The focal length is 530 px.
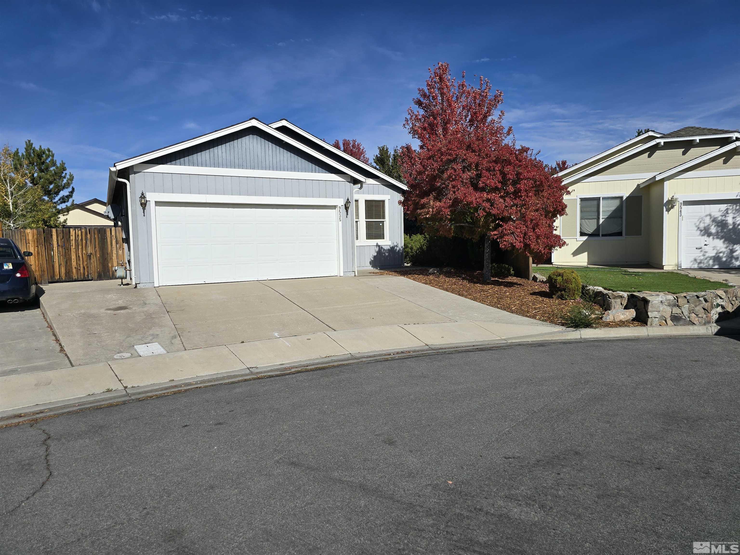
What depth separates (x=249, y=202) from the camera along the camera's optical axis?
48.9 feet

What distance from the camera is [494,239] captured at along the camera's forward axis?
1472 cm

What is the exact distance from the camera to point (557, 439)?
15.9ft

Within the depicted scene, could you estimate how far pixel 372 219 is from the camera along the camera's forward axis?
65.0ft

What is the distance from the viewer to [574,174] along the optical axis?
1928 centimetres

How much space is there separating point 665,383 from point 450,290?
7812mm

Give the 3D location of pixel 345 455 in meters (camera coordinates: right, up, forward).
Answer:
(-0.21, -1.54, 4.56)

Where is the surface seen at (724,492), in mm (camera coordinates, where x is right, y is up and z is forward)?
(2563, -1559, 3816)

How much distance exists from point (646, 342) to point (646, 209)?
10993 mm

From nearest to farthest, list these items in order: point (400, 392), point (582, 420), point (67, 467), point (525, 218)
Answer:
point (67, 467), point (582, 420), point (400, 392), point (525, 218)

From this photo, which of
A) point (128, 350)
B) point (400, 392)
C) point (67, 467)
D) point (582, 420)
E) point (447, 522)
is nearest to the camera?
point (447, 522)

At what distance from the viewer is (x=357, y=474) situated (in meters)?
4.19

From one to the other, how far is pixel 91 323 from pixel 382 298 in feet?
20.8

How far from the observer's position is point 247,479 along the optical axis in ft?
13.6

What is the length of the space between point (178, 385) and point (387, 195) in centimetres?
1402

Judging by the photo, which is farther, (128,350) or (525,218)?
(525,218)

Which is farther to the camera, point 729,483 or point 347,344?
point 347,344

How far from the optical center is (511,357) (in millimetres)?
8188

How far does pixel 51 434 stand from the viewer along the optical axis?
529cm

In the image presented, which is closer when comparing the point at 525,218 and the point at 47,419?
the point at 47,419

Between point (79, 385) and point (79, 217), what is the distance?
4123cm

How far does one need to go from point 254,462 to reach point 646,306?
8910 mm

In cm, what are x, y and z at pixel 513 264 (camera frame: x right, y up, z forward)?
(452, 41, 1659)
